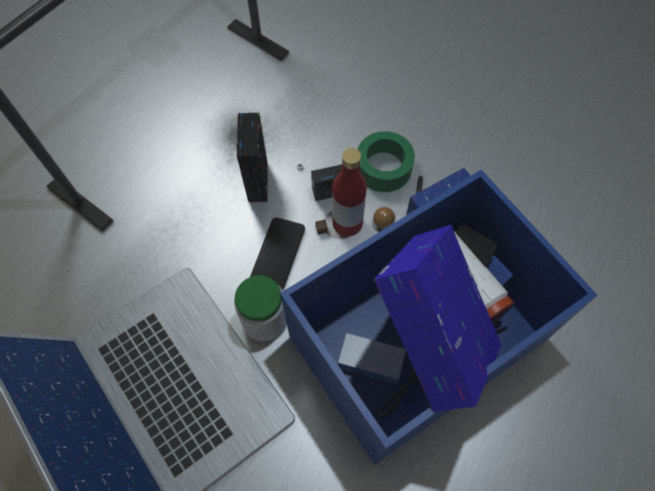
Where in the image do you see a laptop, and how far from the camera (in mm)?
(141,396), 1012 mm

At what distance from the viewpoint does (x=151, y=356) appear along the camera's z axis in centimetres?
104.2

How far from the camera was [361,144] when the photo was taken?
1190 millimetres

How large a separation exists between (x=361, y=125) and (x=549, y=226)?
433 millimetres

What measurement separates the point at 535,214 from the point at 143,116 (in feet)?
2.740

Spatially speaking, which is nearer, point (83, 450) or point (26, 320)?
point (83, 450)

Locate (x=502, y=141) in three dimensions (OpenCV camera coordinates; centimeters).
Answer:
(36.5, -21.8, 125.0)

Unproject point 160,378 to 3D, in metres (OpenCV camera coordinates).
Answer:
(-0.286, 0.228, 1.025)

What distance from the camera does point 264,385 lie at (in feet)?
3.348

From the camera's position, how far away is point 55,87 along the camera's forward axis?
1.316 m

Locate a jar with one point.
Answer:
(260, 308)

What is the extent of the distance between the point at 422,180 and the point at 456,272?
409 millimetres

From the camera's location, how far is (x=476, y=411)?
101.2cm

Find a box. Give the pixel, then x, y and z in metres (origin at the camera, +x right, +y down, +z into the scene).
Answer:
[252,156], at (-0.131, -0.155, 1.046)

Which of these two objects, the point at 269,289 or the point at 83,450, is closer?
the point at 83,450

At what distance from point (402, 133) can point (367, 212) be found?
204mm

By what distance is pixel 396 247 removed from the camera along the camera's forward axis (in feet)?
3.251

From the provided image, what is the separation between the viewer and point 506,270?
0.999 meters

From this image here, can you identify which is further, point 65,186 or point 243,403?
point 65,186

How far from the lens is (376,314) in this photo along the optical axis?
1.084 m
